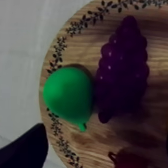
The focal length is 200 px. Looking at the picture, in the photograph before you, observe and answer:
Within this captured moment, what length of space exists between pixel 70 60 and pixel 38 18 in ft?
0.316

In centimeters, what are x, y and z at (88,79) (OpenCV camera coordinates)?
(0.6, -0.6, 25.4)

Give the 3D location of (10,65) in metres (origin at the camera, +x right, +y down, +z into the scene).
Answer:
(-0.134, -0.033, 0.339)

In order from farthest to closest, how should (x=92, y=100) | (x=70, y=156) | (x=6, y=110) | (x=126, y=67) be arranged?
(x=6, y=110) → (x=70, y=156) → (x=92, y=100) → (x=126, y=67)

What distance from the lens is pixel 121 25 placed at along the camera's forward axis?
223 mm

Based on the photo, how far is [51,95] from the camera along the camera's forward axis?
23.8cm

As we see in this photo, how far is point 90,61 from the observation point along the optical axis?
0.273m

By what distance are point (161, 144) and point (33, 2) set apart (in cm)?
30.1

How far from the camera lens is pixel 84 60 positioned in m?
0.275

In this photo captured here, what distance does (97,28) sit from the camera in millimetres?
265

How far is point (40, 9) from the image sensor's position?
0.307 m

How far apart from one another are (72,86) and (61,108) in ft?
0.100

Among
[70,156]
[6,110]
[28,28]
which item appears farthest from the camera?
[6,110]

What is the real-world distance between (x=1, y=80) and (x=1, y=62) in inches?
1.33

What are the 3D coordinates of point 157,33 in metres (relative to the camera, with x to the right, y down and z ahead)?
(0.093, -0.066, 0.235)

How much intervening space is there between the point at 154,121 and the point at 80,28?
0.164 m

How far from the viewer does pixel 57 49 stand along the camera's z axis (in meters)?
0.289

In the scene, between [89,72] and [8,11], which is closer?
[89,72]

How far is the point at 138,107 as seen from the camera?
25.3 cm

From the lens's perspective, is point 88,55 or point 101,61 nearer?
point 101,61

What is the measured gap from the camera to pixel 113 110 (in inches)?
8.97

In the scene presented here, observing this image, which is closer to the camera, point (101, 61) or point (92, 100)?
point (101, 61)

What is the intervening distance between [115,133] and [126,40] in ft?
0.425
